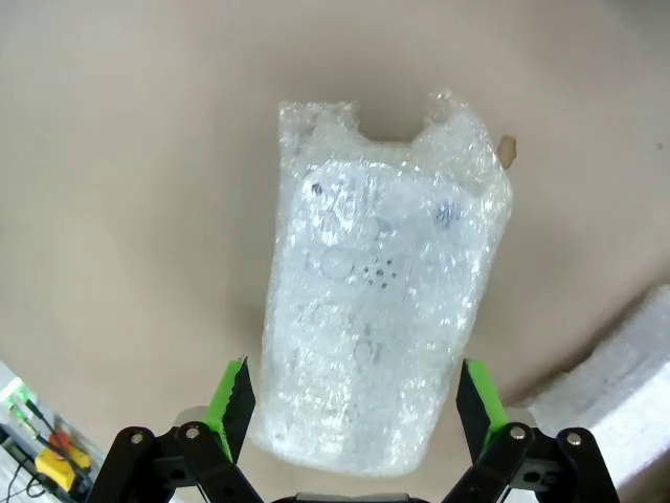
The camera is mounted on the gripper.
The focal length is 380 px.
what depth is the spot at 442,214 at
Measure in cm.
Answer: Approximately 12.2 cm.
Let me know the depth of the spot at 508,472. Measure in cm.
Answer: Maybe 7.9 cm.
What is the depth value of the spot at 378,276 in cm?
Answer: I'd estimate 13.1 cm.
From the camera's point of view, is the spot at 546,433 more than 10 cm away?
Answer: yep
Can you tell how far the spot at 437,312 is from the camera in cm?
Answer: Around 13.3 cm.
Quick check: how far is the spot at 378,276 from the spot at 508,472 in cm?
Answer: Straight line: 7.7 cm.
